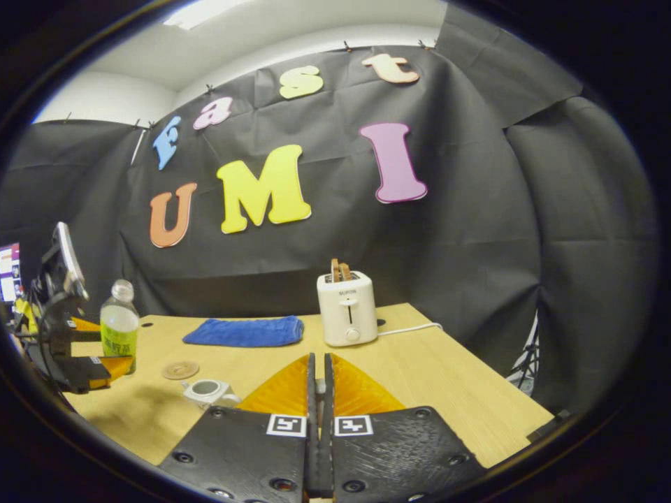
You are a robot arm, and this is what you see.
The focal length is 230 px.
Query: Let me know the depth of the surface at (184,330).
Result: It's about 23.5 inches away.
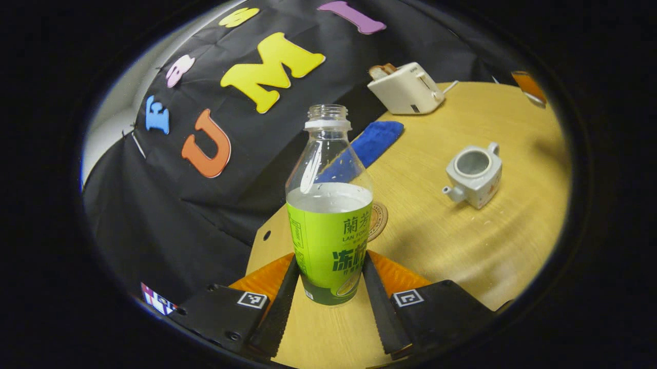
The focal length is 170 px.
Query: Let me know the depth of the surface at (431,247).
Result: It's about 6.2 inches away.
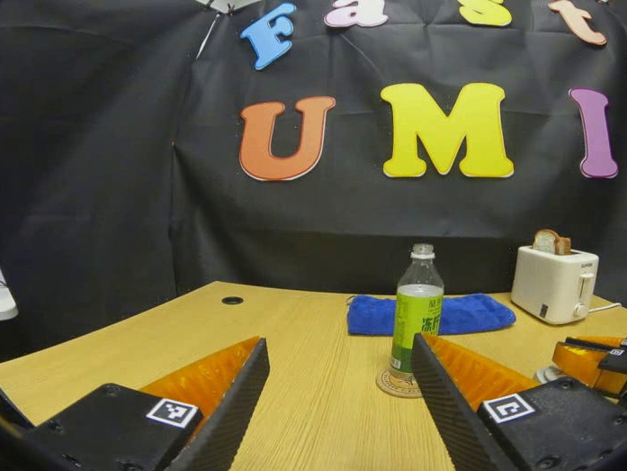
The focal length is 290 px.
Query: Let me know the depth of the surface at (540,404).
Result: It's about 2.0 inches away.
